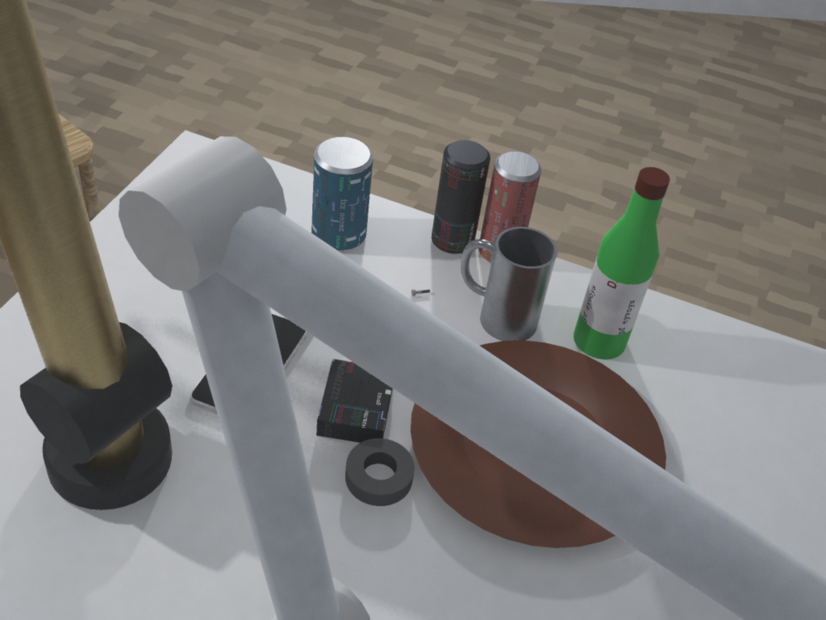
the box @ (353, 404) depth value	1006 mm
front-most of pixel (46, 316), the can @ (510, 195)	Pixel (46, 316)
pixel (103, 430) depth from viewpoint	850 mm
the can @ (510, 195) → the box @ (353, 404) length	303 mm
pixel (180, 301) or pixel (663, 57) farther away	Pixel (663, 57)
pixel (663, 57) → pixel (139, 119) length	1699 mm
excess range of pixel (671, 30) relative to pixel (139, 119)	649 mm
